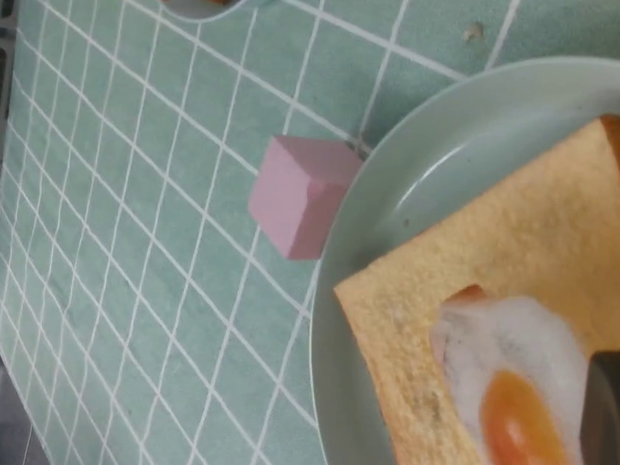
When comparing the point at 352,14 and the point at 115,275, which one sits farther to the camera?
the point at 115,275

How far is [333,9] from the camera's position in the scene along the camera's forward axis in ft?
0.93

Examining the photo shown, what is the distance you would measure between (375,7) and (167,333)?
23.4 centimetres

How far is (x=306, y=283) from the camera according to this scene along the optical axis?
0.30 meters

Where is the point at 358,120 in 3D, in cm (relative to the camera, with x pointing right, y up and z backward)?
(2.0, 4.5, -27.0)

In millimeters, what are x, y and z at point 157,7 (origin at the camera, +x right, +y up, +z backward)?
(-90, 134, -411)

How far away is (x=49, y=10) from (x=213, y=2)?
0.28 meters

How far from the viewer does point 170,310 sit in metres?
0.40

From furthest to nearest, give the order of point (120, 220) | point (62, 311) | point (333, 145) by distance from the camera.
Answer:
point (62, 311) → point (120, 220) → point (333, 145)

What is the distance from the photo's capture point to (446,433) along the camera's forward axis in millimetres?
207

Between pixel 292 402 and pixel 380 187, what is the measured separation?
0.12 meters

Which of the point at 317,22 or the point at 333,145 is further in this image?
the point at 317,22

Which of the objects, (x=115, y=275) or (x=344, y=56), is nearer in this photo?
(x=344, y=56)

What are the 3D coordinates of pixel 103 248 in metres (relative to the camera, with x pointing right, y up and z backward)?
(-0.142, -0.011, -0.477)

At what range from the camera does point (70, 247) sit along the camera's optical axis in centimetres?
52.7

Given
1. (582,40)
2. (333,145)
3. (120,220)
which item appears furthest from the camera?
(120,220)

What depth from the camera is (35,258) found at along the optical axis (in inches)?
23.23

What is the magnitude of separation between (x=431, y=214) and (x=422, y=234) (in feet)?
0.05

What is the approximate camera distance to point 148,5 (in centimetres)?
42.0

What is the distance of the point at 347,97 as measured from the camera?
0.28 m

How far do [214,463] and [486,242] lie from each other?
0.23 metres

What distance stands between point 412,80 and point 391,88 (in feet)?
0.04

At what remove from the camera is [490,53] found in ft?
0.72
